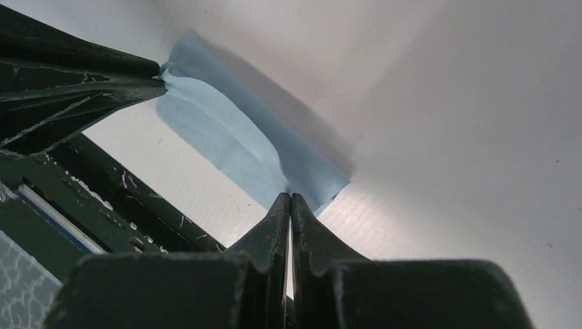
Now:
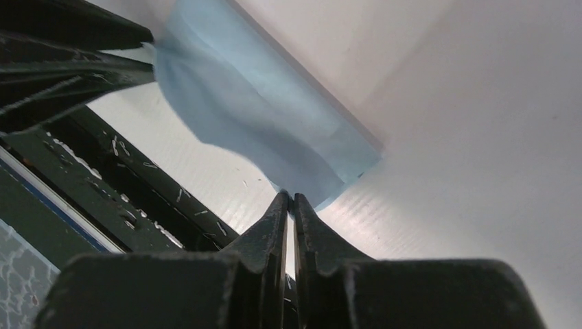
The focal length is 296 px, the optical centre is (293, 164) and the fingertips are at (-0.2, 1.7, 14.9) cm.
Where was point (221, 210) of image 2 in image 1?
[218, 233]
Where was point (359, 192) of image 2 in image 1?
[335, 213]
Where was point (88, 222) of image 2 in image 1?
[101, 249]
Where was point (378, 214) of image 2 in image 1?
[352, 231]
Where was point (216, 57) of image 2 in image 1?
[213, 89]
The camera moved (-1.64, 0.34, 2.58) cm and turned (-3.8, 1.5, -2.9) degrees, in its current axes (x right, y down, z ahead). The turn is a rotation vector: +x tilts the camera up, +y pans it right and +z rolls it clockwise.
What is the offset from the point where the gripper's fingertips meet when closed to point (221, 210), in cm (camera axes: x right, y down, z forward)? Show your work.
Same point in image 1: (218, 233)
Lens distortion: small
Without the rotation = (218, 233) rotated by (3.8, -1.5, 2.9) degrees = (208, 209)
Disparity in x = 208 - 221 = -13 px
Pixels from centre = 208 - 293 = -85 px
Depth = (focal length * move right - pixels from centre * move ahead) / disparity = (296 * (-1.64) - (-85) * 2.58) / (-13) = (-485.44 - (-219.3)) / (-13) = -266.14 / (-13) = 20.5 cm
Right of the camera = (x - centre x) * depth / focal length = (221 - 293) * 20.5 / 296 = -5.0 cm
Down from the camera = (y - centre y) * depth / focal length = (210 - 164) * 20.5 / 296 = 3.2 cm
Offset = (right, down, depth) - fingertips = (-5.0, 3.2, 20.5) - (-0.2, 1.7, 14.9) = (-4.8, 1.5, 5.6) cm
Between the fingers? no
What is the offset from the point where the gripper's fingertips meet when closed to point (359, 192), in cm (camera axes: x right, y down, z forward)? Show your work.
Same point in image 1: (335, 213)
Lens distortion: small
Without the rotation = (335, 213) rotated by (3.8, -1.5, 2.9) degrees = (325, 195)
Disparity in x = 325 - 359 = -34 px
Pixels from centre = 325 - 293 = 32 px
Depth = (focal length * move right - pixels from centre * move ahead) / disparity = (296 * (-1.64) - 32 * 2.58) / (-34) = (-485.44 - 82.56) / (-34) = -568 / (-34) = 16.7 cm
Right of the camera = (x - centre x) * depth / focal length = (359 - 293) * 16.7 / 296 = 3.7 cm
Down from the camera = (y - centre y) * depth / focal length = (192 - 164) * 16.7 / 296 = 1.6 cm
Offset = (right, down, depth) - fingertips = (3.7, 1.6, 16.7) - (-0.2, 1.7, 14.9) = (3.9, -0.1, 1.8) cm
Between the fingers? maybe
